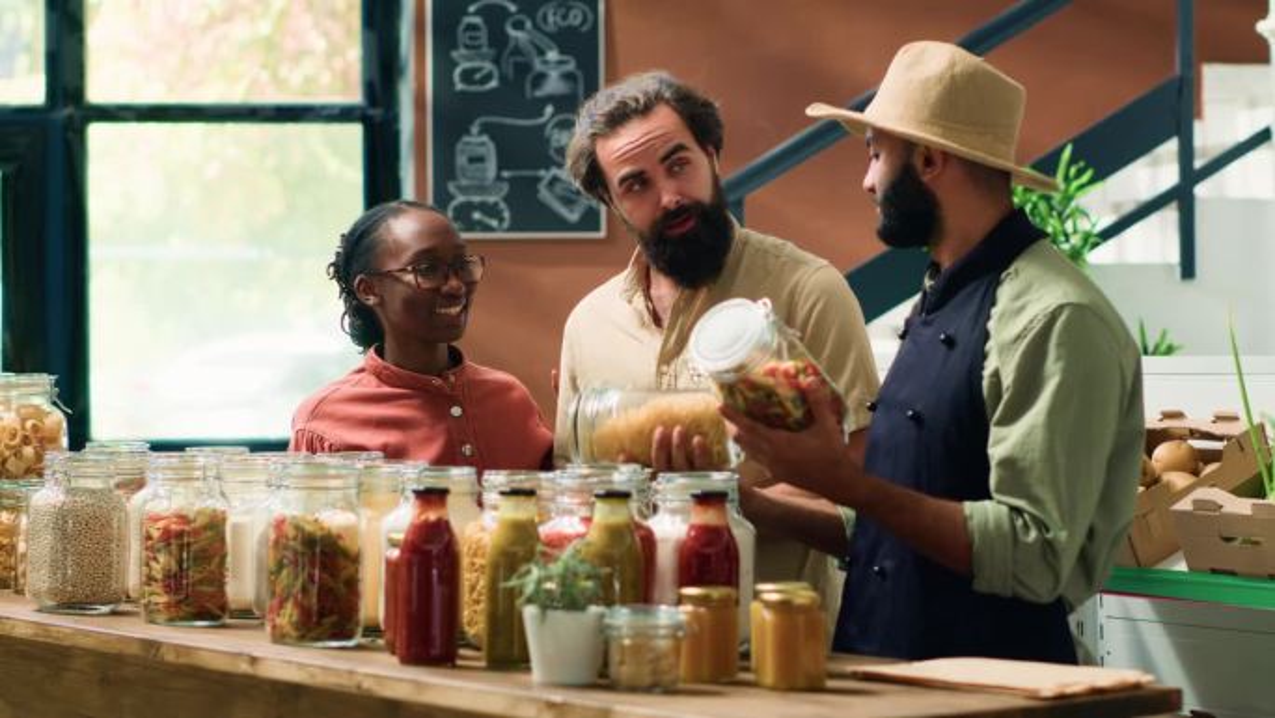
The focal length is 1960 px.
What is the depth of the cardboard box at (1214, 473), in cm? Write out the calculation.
Edge pixels: (1162, 410), (1161, 563)
Real span ≈ 30.4 cm
Span in the image = √((1162 − 1161)² + (563 − 410)²) = 153 px
Depth = focal length × real span ÷ span in the image = 1960 × 30.4 ÷ 153 = 389.4 cm
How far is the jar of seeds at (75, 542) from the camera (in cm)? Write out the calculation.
Edge pixels: (75, 452), (75, 612)
Real span ≈ 22.4 cm
Span in the image = 612 − 452 = 160 px
Depth = focal length × real span ÷ span in the image = 1960 × 22.4 ÷ 160 = 274.4 cm
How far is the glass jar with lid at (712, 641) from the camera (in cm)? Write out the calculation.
Edge pixels: (708, 587), (710, 683)
Real span ≈ 10.5 cm
Span in the image = √((710 − 708)² + (683 − 587)²) = 96 px
Depth = focal length × real span ÷ span in the image = 1960 × 10.5 ÷ 96 = 214.4 cm
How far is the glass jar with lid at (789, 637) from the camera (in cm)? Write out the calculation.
Edge pixels: (790, 584), (790, 690)
Real span ≈ 11.4 cm
Span in the image = 690 − 584 = 106 px
Depth = focal length × real span ÷ span in the image = 1960 × 11.4 ÷ 106 = 210.8 cm
